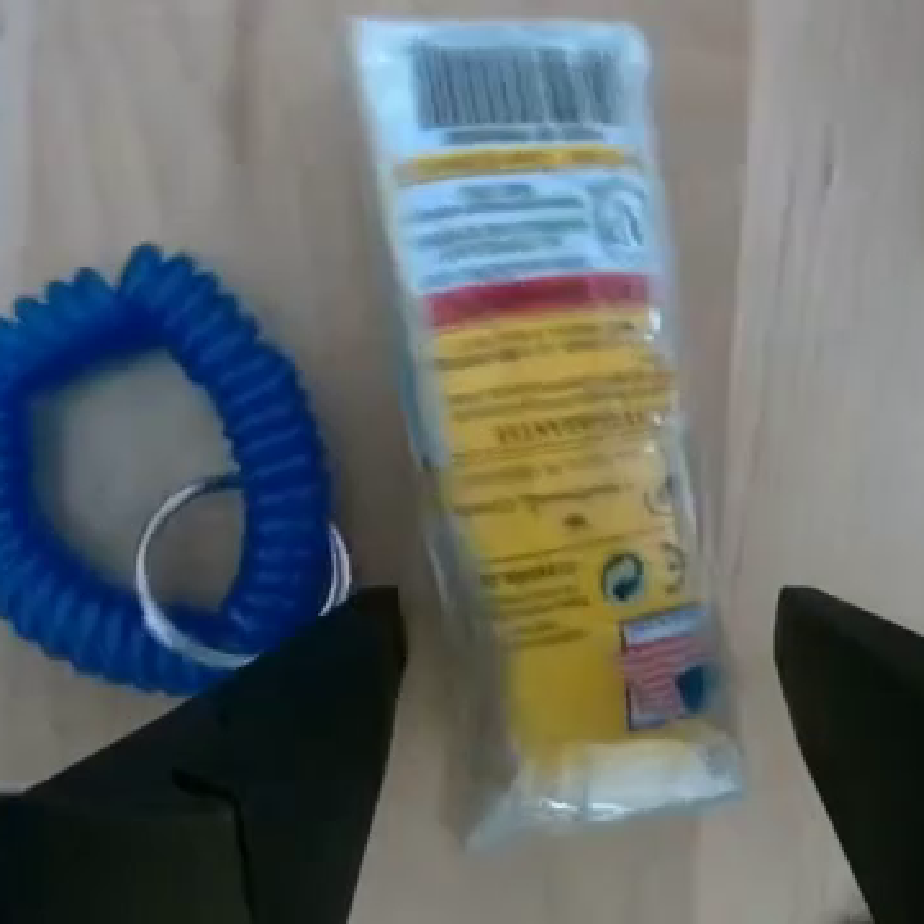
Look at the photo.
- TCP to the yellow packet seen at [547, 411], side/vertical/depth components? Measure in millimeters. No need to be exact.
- 5 mm left, 30 mm up, 6 mm back
